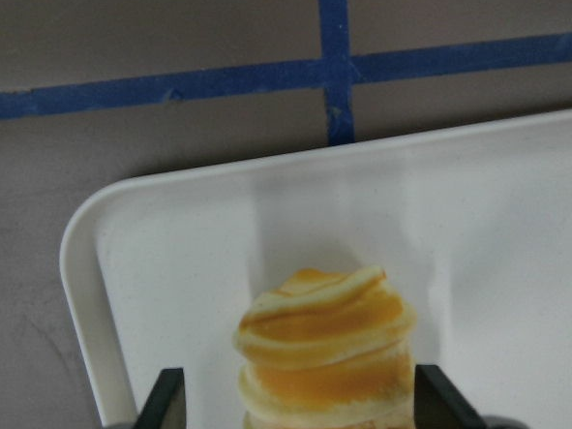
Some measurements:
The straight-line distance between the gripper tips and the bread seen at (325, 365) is 20 mm.
